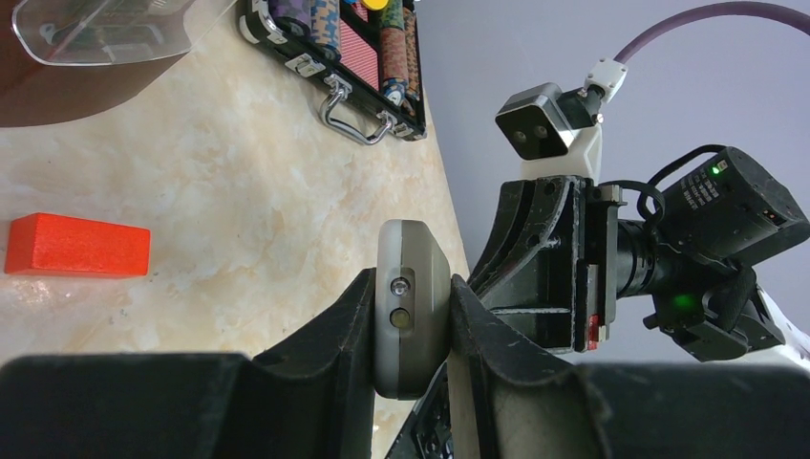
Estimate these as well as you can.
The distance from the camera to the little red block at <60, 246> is 0.19 metres.
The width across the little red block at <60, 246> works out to 0.03 metres.
